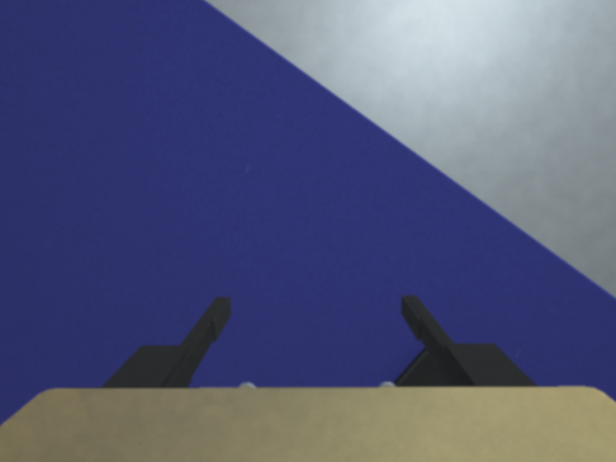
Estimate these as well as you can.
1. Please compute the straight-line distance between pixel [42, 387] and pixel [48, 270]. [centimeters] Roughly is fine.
Around 10 centimeters, point to point.
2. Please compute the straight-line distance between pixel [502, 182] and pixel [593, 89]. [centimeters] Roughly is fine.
Around 37 centimeters, point to point.
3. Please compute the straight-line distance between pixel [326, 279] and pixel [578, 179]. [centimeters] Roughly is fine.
Around 118 centimeters, point to point.
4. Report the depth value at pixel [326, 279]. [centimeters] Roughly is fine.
I'd say 29 centimeters.
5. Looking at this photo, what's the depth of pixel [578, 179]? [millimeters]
That's 1124 millimeters.
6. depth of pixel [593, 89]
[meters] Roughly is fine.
Roughly 1.09 meters.
